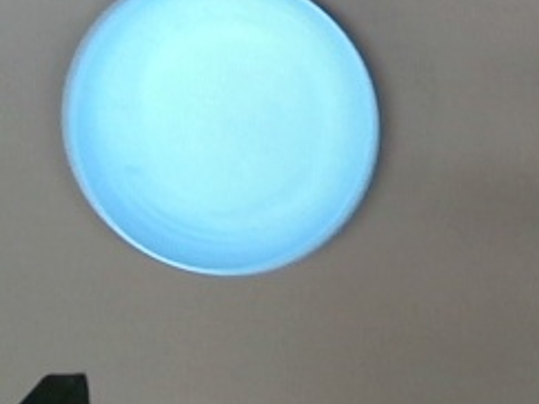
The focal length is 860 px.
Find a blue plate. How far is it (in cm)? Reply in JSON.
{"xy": [220, 98], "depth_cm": 56.7}
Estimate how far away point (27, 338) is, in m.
0.594
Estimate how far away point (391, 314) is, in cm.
60.0
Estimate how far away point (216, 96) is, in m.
0.567
